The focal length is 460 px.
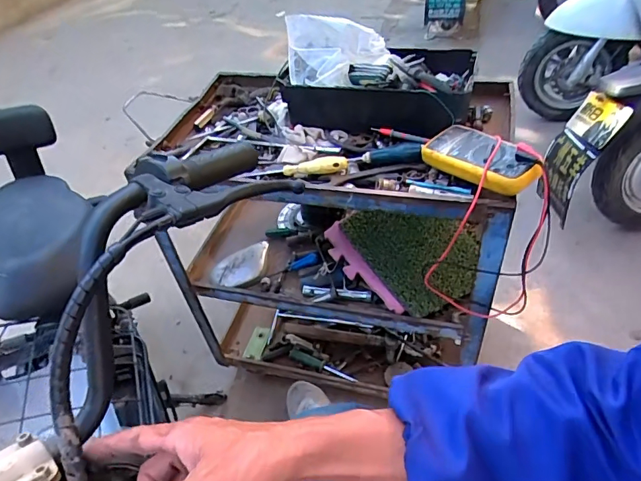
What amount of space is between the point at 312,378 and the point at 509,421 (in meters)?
0.833

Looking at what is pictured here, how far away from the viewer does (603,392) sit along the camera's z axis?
1.102ft

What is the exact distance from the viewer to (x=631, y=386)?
0.330m

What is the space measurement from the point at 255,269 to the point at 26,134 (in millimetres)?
574

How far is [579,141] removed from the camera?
52.66 inches

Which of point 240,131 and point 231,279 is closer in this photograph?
point 240,131

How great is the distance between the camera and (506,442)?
1.101 ft

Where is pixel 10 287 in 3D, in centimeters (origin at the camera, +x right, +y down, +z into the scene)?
(-45.6, 6.8, 67.5)

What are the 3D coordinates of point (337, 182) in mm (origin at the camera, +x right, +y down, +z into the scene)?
(27, -94, 742)

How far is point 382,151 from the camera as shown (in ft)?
2.455

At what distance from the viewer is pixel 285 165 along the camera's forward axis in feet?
2.529

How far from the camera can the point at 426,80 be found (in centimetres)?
75.7

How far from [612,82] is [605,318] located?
65.2cm

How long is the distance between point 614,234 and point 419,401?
1.376m

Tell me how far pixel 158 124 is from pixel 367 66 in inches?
18.95

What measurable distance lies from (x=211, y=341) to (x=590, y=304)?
105.6cm

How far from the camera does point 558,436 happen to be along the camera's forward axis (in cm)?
33.1

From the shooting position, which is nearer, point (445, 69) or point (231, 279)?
point (445, 69)

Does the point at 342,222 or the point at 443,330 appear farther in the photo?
the point at 342,222

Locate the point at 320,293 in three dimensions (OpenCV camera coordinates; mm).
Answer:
(-1, 112, 964)

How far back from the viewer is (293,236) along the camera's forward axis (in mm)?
1088

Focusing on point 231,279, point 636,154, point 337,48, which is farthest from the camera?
point 636,154

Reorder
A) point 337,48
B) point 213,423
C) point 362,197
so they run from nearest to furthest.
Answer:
point 213,423 → point 362,197 → point 337,48
